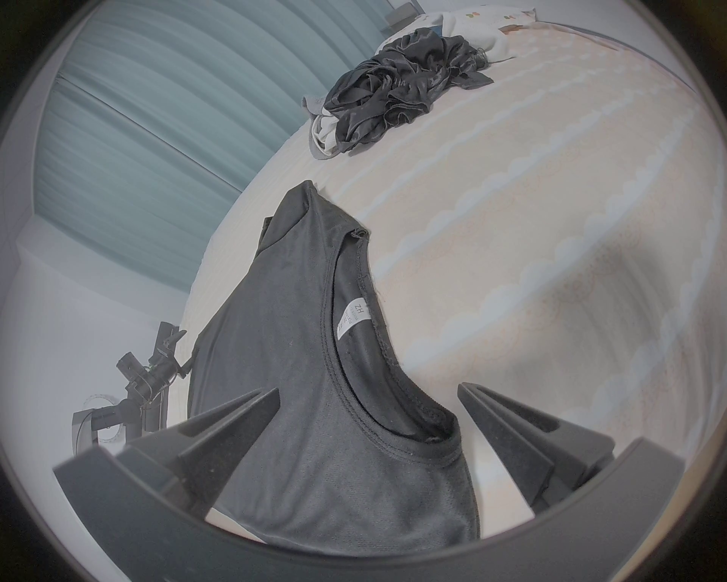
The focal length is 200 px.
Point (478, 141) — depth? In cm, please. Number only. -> 14.6
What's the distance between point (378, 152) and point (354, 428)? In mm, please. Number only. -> 311
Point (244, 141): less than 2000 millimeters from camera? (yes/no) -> yes
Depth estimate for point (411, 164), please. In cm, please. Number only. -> 18.9
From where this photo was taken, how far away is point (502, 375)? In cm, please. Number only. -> 8.6
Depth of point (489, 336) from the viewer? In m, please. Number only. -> 0.098
